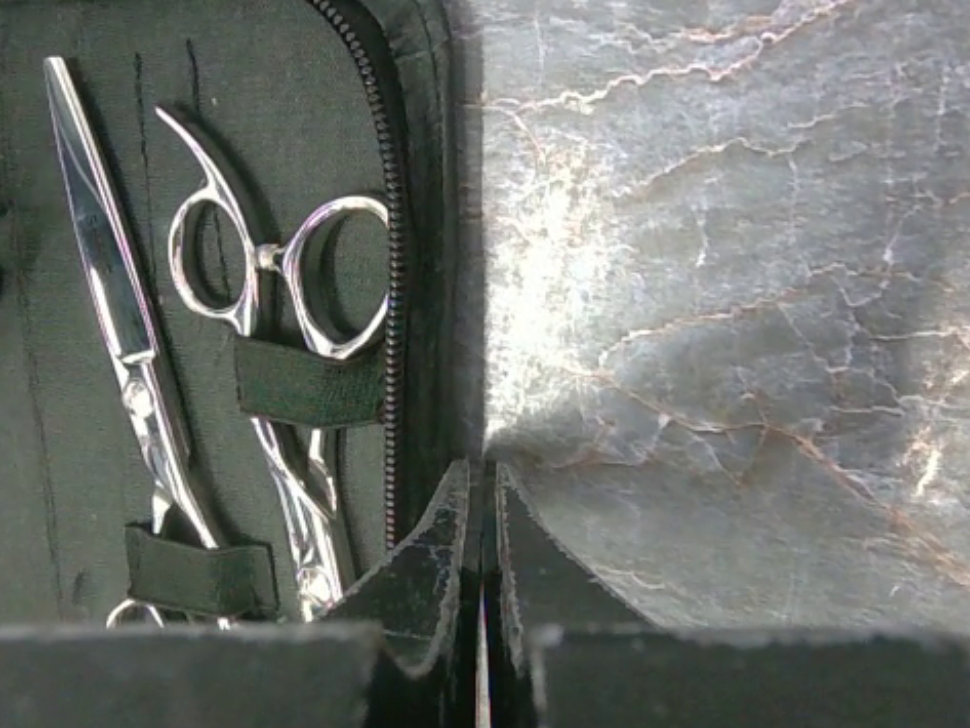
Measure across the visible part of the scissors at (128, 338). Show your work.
Actual size ≈ 10.0 cm
Edges: (45, 67), (182, 514)
Size in pixels = √((182 − 45)² + (514 − 67)²) = 468 px
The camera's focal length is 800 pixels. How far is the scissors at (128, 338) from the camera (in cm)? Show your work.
Depth = focal length × actual size ÷ size in pixels = 800 × 10.0 ÷ 468 = 17.1 cm
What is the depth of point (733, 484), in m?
0.136
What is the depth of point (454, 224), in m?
0.146
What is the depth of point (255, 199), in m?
0.159
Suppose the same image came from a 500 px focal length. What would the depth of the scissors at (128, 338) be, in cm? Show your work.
Depth = focal length × actual size ÷ size in pixels = 500 × 10.0 ÷ 468 = 10.7 cm
